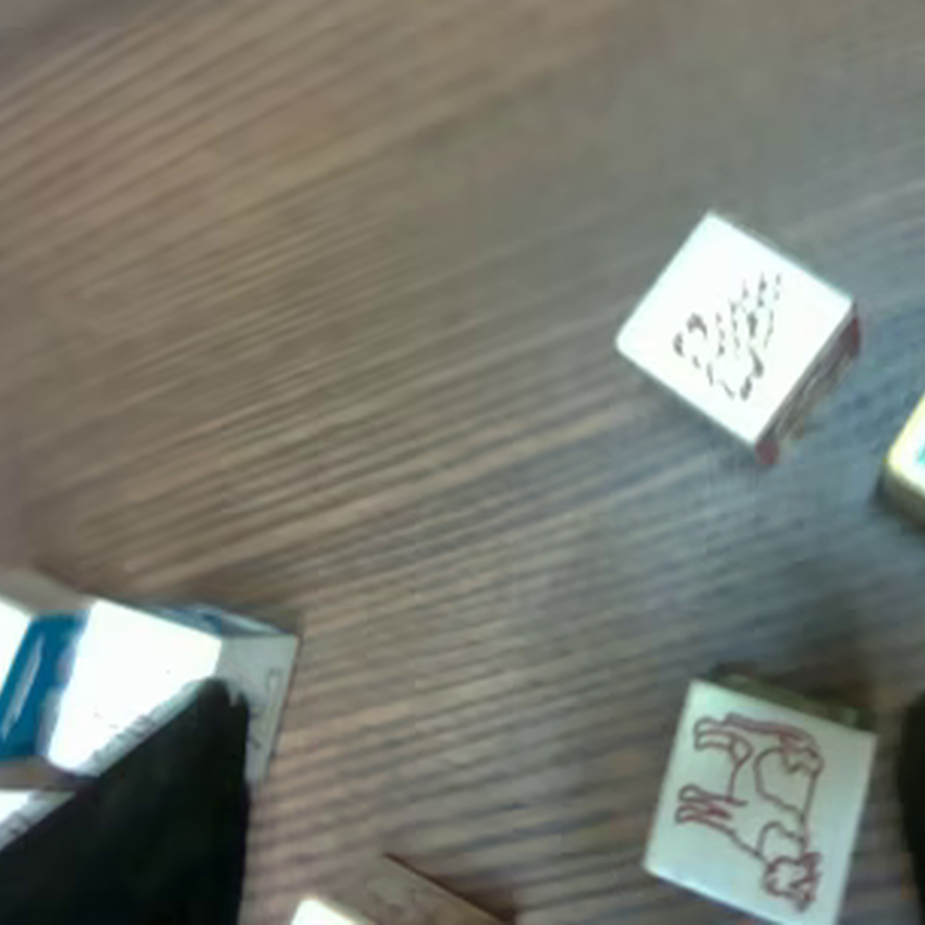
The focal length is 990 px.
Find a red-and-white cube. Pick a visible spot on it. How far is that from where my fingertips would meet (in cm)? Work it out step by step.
Where the fingertips would meet: pixel (598, 735), depth: about 9.5 cm
Red-and-white cube: pixel (753, 832), depth: about 14.8 cm
Forward = object depth - fingertip depth = 14.8 - 9.5 = 5.3 cm
Right of the fingertips: about 2.3 cm
Down from the fingertips: about 3.4 cm
Straight-line distance = sqrt(forward^2 + right^2 + down^2) = sqrt(5.3^2 + 2.3^2 + 3.4^2) = 6.7 cm
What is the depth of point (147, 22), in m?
0.260
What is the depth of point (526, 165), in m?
0.219
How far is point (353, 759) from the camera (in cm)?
19.8
